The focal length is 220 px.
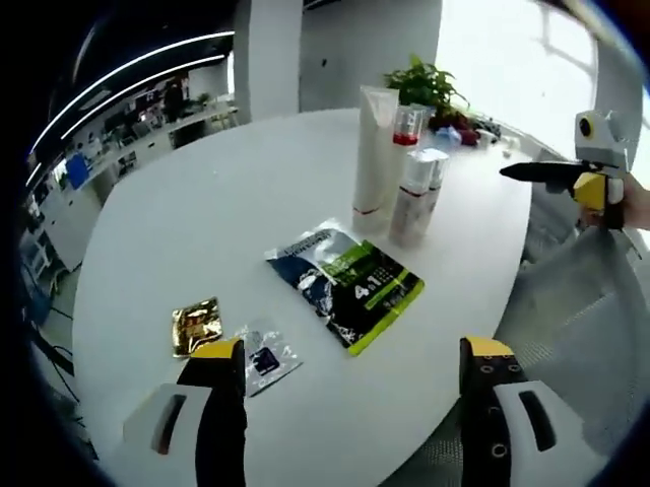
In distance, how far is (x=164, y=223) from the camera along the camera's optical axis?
0.963 feet

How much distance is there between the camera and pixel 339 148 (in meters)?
0.545

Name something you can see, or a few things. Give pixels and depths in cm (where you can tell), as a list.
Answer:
- tall white tube (374, 152): 21.7 cm
- white desk (182, 203): 34.1 cm
- red band (405, 140)
- potted plant (428, 86): 68.6 cm
- clear sachet (266, 354)
- gold sachet (196, 325): 17.9 cm

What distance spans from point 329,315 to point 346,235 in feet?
0.386

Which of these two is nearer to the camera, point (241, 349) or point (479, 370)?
point (479, 370)

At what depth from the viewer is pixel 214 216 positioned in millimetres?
310

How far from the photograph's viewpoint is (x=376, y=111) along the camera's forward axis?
0.185 m

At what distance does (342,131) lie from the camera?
27.68 inches

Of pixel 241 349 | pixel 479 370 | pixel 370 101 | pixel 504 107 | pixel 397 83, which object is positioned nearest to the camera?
pixel 479 370

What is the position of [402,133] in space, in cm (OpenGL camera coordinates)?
(7.0, 14.4, -23.2)

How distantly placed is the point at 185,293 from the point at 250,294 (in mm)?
92

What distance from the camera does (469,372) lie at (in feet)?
0.227

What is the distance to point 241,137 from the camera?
2.169 feet

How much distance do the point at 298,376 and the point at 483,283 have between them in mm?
249

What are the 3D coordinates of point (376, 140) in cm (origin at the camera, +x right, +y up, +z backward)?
(3.3, 11.7, -20.8)

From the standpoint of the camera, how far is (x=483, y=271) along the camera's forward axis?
257 mm

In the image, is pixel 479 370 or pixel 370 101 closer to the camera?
pixel 479 370

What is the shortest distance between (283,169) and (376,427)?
0.469 m
